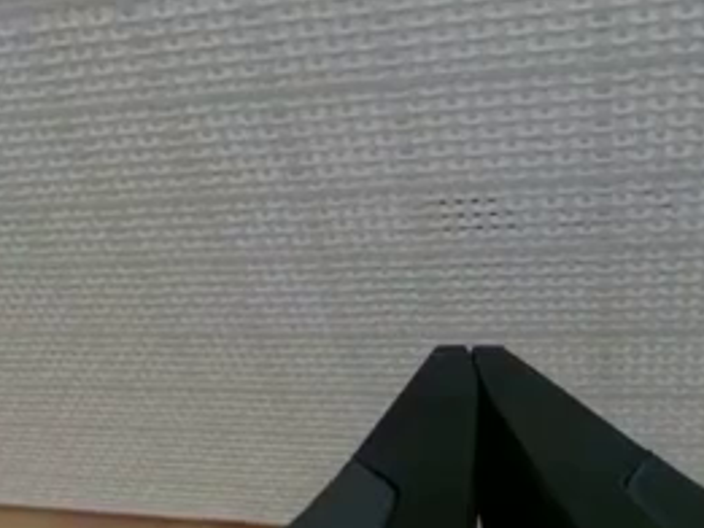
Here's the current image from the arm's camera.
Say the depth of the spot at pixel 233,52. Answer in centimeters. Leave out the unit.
17.1
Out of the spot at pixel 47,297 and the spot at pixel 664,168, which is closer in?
spot at pixel 664,168
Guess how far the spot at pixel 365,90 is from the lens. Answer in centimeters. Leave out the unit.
17.0
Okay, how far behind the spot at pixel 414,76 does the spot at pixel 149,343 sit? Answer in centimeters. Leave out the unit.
7.6
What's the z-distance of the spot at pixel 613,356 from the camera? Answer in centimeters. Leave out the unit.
20.3
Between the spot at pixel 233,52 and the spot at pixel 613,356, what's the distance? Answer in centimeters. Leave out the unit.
11.0
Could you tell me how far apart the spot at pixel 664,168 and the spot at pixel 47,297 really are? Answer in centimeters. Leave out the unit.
16.3
